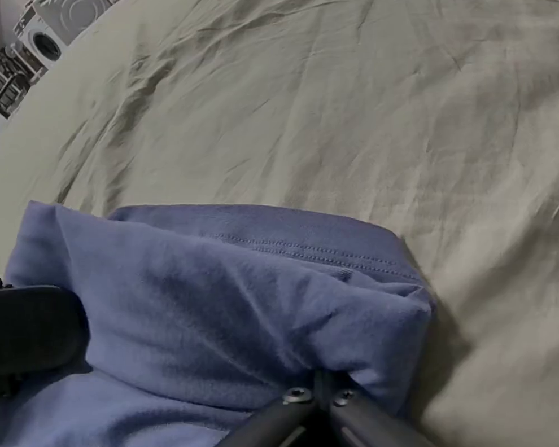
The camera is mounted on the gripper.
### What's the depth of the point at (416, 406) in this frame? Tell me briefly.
Around 3.5 in.

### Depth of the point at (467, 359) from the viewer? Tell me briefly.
The depth is 3.4 in.

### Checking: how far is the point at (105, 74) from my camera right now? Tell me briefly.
Close to 14.6 in.

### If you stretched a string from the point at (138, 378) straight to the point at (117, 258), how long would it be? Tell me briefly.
Roughly 2.0 in.

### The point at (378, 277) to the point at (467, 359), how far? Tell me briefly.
1.7 in or so.

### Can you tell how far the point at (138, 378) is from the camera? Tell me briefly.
4.5 in from the camera.

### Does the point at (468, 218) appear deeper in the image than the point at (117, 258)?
No

